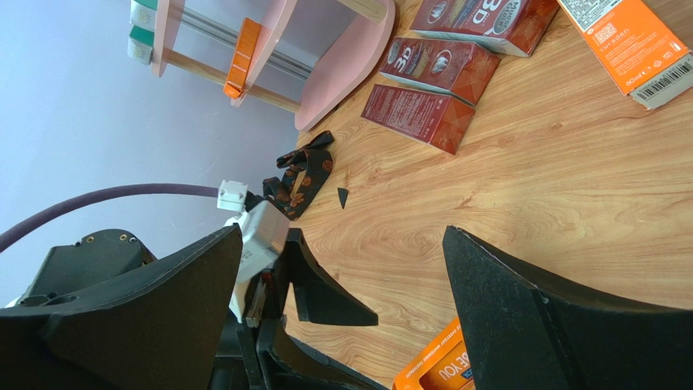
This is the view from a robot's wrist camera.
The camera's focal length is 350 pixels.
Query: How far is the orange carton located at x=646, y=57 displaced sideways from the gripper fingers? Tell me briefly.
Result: 195mm right, approximately.
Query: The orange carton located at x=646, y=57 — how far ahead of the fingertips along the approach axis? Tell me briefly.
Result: About 127mm, forward only.
